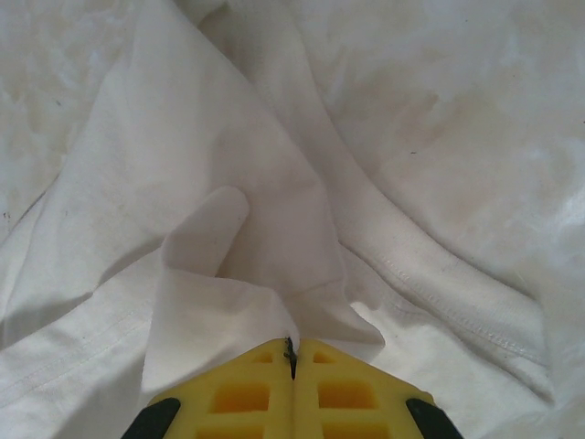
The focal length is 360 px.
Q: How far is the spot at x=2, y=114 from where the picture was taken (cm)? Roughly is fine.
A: Approx. 17 cm
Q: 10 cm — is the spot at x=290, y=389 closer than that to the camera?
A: Yes
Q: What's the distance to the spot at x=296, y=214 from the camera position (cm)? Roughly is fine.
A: Approx. 15 cm
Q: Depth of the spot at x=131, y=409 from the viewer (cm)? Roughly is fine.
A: Approx. 18 cm
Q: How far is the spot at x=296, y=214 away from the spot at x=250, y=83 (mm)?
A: Approx. 58 mm
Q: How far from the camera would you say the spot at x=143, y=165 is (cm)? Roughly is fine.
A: Approx. 16 cm
